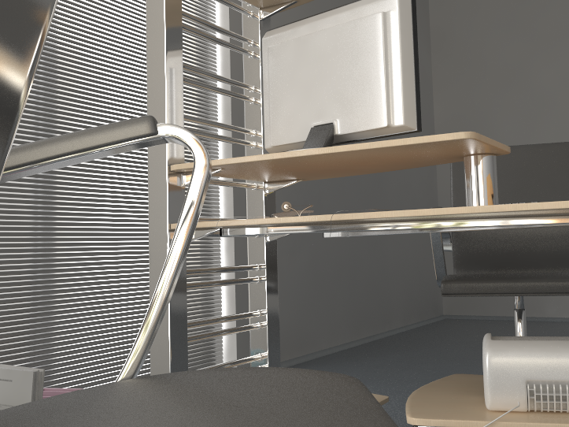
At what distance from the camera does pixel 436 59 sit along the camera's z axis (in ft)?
20.6

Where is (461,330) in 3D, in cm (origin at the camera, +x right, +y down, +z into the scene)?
(134, 88, 527)

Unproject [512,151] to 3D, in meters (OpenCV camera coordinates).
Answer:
(0.93, -0.25, 2.81)

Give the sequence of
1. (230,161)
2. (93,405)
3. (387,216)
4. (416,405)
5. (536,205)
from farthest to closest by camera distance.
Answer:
(230,161) → (416,405) → (387,216) → (536,205) → (93,405)

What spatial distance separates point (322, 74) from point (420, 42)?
450 cm

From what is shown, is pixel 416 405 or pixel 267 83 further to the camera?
pixel 267 83

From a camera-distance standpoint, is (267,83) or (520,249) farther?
(520,249)

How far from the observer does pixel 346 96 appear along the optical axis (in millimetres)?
1799

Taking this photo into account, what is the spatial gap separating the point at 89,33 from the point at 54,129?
0.46 metres

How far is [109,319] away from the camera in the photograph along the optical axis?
2941 millimetres

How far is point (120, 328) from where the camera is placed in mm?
2984

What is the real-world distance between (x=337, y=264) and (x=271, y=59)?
2674 millimetres

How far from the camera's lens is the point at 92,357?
9.36ft

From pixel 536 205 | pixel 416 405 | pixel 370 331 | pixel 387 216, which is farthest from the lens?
pixel 370 331

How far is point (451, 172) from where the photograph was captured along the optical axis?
113 inches

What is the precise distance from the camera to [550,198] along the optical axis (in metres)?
2.68

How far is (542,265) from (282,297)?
1648 mm

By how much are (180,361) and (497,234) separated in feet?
4.62

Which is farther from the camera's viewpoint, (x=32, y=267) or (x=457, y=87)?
(x=457, y=87)

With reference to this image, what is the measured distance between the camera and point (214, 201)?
3586 millimetres

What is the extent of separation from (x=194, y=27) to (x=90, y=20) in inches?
28.0

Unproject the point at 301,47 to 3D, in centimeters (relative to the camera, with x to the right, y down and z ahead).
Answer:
(5, -46, 192)

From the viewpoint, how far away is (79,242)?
282 centimetres
